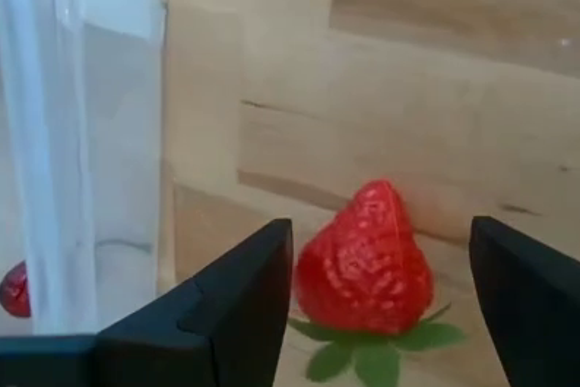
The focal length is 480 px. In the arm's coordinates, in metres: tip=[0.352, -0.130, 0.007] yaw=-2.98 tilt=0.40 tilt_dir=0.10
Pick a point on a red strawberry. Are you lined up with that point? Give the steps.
Red strawberry: at (364, 278)
Where the gripper would land: (383, 239)
Error right in the picture ≈ -0.002 m
Error up in the picture ≈ -0.006 m
Picture right, in the arm's axes = (cos(yaw), sin(yaw)) = (cos(-2.98), sin(-2.98)) = (-0.987, -0.161)
Picture up, in the arm's axes = (-sin(yaw), cos(yaw)) = (0.161, -0.987)
Move = error right × picture right + error up × picture up = -0.002 × (-0.987, -0.161) + (-0.006) × (0.161, -0.987) = (0.001, 0.006) m
New position = tip + move = (0.352, -0.130) + (0.001, 0.006) = (0.353, -0.124) m
Length of the move = √(0.001² + 0.006²) = 0.006 m
Lined up (within 0.02 m)? 0.006 < 0.02, so yes
